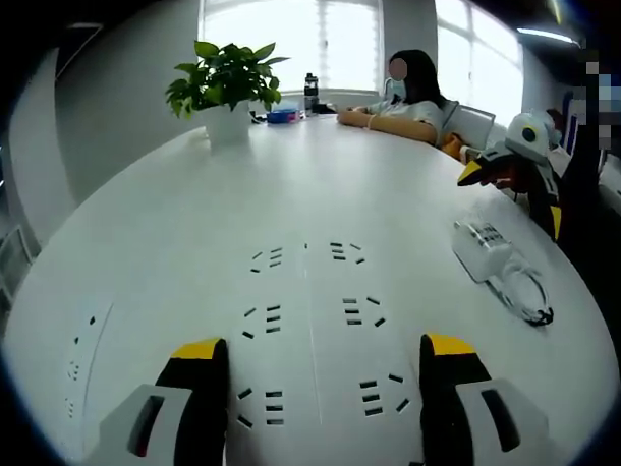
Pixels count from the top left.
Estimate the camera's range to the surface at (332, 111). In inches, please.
41.8
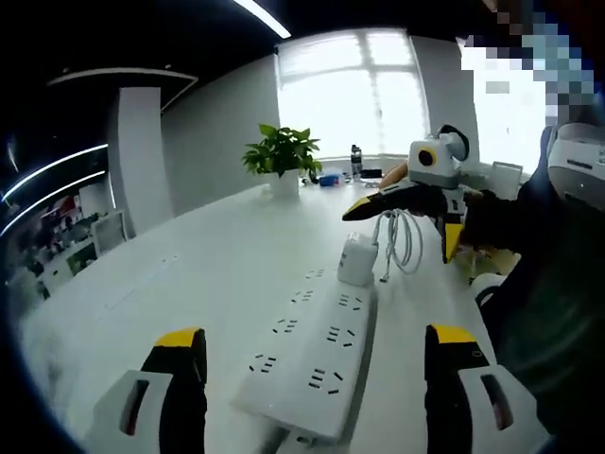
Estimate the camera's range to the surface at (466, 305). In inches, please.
7.2
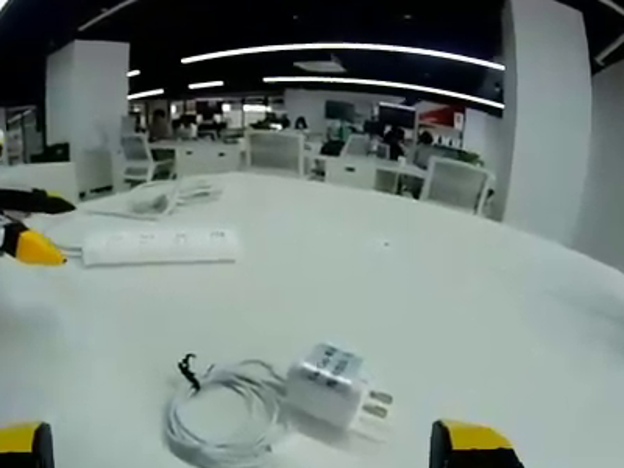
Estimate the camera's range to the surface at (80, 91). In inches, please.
137.1
